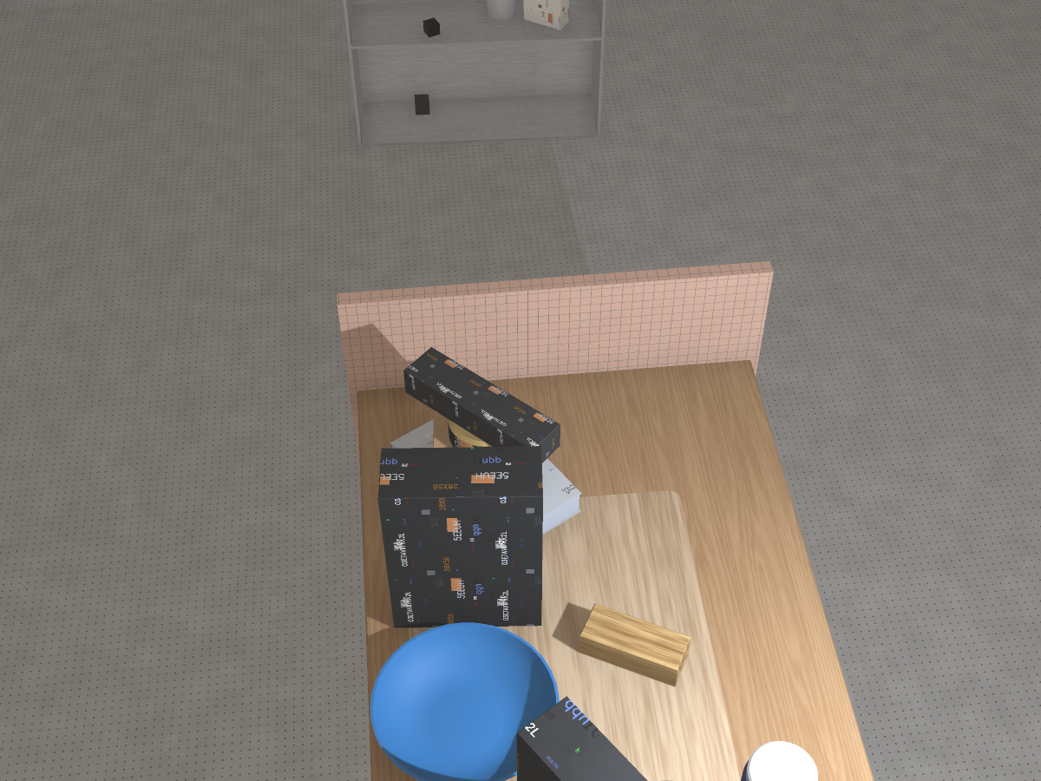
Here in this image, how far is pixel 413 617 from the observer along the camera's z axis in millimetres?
1548

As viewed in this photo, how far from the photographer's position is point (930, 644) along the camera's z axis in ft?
7.91

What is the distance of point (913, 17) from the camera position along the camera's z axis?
367.8 cm

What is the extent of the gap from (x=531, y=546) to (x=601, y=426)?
33.7 centimetres

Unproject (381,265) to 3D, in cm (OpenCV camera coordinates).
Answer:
(-29.7, -26.8, 305.4)

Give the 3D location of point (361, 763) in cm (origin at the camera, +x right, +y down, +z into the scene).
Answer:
(-25.2, 59.1, 226.7)

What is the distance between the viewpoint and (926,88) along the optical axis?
136.73 inches

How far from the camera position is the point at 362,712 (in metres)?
2.33

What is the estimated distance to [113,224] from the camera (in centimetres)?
314.7

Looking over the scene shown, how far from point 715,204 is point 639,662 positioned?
1.84 m

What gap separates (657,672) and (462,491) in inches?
11.83

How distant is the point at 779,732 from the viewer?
1.48m

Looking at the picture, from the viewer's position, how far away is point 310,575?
2.51 m

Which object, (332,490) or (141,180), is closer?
(332,490)

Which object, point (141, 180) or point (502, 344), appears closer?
point (502, 344)

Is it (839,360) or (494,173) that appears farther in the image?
(494,173)

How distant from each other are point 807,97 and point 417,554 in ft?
7.58
